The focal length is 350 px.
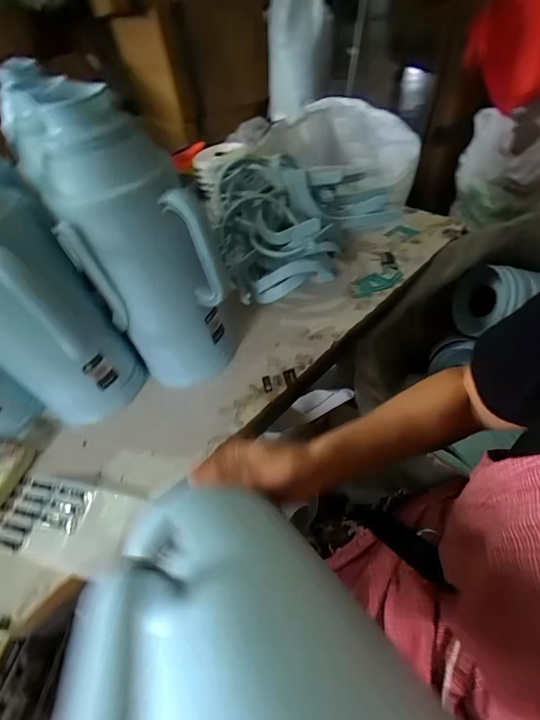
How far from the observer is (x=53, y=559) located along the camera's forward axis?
0.424 meters

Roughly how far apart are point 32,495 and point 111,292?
0.306 meters

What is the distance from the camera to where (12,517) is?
47.0cm

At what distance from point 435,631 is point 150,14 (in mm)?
2605

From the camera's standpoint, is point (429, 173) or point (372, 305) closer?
point (372, 305)

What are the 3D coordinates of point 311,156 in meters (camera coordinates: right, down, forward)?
(0.123, -0.607, 1.059)

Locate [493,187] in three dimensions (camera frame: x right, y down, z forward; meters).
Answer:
(0.794, -0.612, 1.245)

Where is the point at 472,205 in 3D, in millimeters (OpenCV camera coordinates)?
(829, -630, 1437)

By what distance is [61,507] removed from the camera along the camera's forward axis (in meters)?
0.460

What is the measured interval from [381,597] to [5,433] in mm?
582

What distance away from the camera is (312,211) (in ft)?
2.178

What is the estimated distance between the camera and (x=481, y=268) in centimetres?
71.3

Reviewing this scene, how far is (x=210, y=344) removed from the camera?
546 millimetres

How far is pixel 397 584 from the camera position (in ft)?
1.221

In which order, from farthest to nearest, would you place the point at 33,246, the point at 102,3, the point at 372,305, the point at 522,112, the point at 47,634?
the point at 102,3 → the point at 522,112 → the point at 372,305 → the point at 33,246 → the point at 47,634

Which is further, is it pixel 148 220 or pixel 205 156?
pixel 205 156

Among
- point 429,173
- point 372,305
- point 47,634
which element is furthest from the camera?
point 429,173

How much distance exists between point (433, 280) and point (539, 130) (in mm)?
1069

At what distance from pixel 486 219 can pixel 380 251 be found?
0.997 m

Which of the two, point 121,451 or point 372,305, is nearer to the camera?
point 121,451

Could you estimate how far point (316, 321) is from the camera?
0.627 meters

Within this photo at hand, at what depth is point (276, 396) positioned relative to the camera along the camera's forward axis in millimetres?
533

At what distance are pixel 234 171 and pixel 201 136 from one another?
1.793 m
